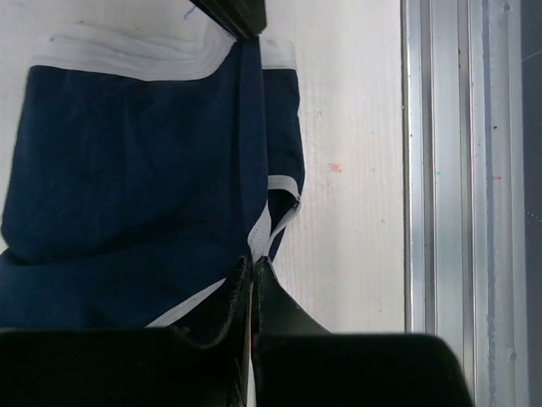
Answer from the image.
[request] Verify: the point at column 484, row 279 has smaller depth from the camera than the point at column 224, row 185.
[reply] no
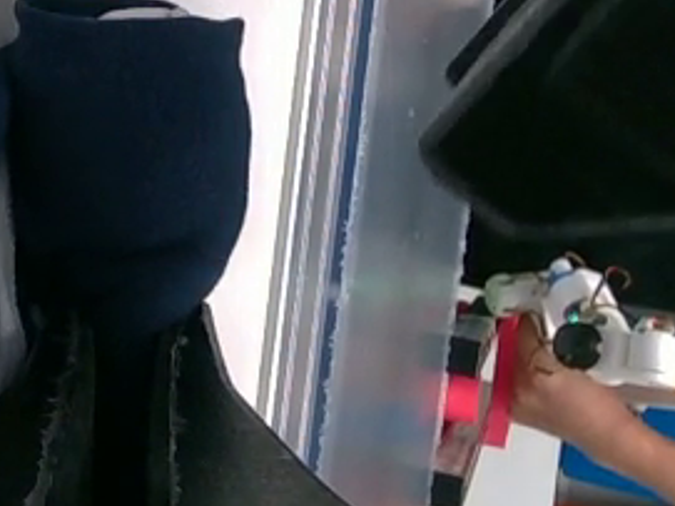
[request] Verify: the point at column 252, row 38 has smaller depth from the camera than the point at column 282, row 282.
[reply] yes
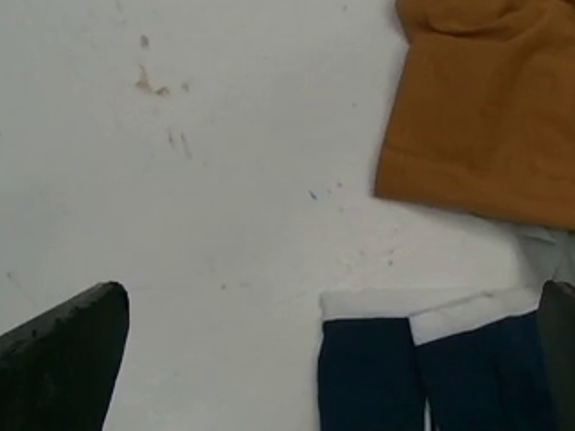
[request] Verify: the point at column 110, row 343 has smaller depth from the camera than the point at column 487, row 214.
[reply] yes
